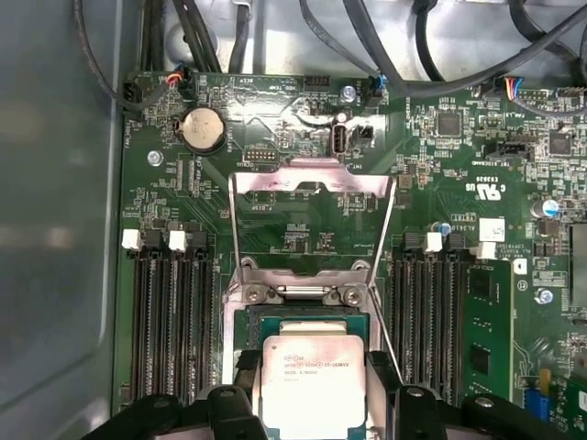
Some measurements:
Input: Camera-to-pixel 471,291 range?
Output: around 6.6 inches
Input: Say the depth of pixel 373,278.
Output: around 6.9 inches
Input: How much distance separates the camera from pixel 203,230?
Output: around 7.0 inches
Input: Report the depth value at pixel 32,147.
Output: around 4.6 inches
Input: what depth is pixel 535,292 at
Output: around 7.1 inches
